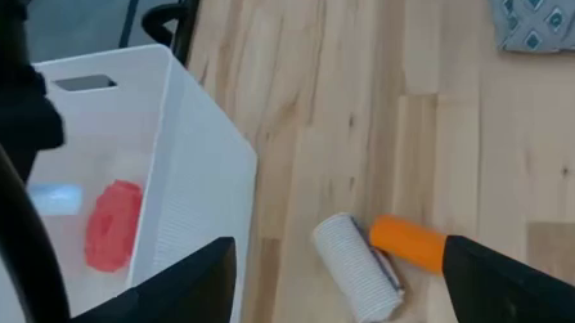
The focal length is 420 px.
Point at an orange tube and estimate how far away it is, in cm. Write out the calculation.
Location: (408, 241)
Endpoints: (402, 258), (417, 223)
Span in pixels = √((417 - 402)² + (258 - 223)²) = 38 px
Physical span ≈ 3.7 cm
Distance = focal length · physical span / span in pixels = 420 · 3.7 / 38 = 40.9 cm
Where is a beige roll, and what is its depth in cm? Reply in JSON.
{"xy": [360, 269], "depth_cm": 41.4}
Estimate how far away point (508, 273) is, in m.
0.081
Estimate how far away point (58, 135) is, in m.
0.251
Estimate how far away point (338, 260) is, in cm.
42.8
